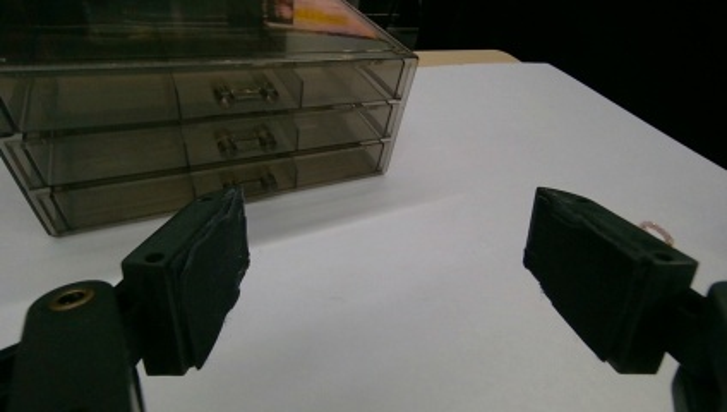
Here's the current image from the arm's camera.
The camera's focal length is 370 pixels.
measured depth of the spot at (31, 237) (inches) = 8.5
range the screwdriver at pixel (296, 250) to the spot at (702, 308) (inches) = Screwdriver not found
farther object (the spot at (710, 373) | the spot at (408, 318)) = spot at (408, 318)
